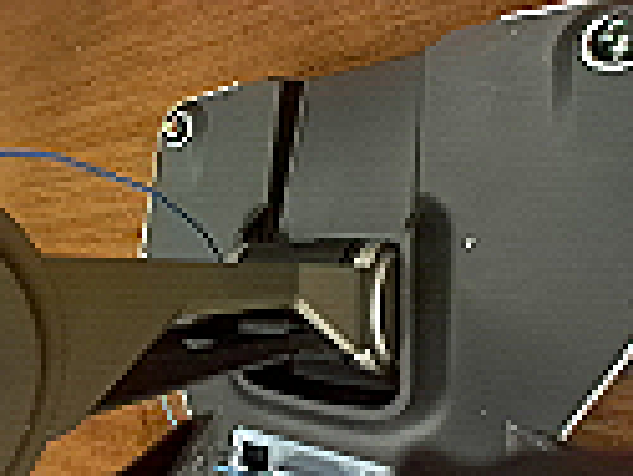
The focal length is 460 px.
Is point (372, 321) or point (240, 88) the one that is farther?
point (240, 88)

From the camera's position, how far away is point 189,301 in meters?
0.243

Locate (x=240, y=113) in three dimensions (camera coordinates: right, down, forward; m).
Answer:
(-0.107, -0.175, 0.640)

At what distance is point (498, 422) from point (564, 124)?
0.914ft

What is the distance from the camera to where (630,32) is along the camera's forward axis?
16.27 inches

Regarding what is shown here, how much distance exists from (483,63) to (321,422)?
0.407 m

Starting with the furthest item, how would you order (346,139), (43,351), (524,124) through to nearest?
(346,139)
(524,124)
(43,351)

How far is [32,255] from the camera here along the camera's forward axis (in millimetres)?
159

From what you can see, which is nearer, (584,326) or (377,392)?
(584,326)

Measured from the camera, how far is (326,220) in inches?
22.63

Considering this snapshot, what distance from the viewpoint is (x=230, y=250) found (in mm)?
596

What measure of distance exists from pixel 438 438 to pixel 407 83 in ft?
1.312

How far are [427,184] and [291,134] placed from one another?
227mm

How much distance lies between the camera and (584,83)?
0.432 metres

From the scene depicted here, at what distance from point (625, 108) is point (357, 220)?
27.5 centimetres

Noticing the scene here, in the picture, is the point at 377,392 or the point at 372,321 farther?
the point at 377,392

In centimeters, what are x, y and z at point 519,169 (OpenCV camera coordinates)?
(19.2, -6.5, 44.7)

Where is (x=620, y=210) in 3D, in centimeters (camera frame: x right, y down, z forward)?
(25.8, -2.4, 40.4)

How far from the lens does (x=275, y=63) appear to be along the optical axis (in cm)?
71.1

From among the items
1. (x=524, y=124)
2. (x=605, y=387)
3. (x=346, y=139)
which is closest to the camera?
(x=605, y=387)

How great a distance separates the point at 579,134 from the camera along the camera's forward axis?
42.9cm

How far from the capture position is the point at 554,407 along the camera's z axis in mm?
398

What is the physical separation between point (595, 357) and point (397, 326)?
16.0 centimetres
